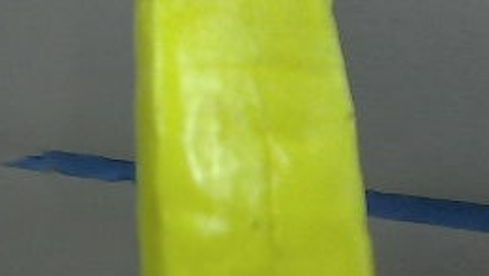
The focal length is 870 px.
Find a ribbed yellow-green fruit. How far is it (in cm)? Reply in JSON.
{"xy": [257, 248], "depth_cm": 12.5}
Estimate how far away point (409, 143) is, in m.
0.334
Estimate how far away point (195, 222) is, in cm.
12.6
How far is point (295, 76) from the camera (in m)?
0.139
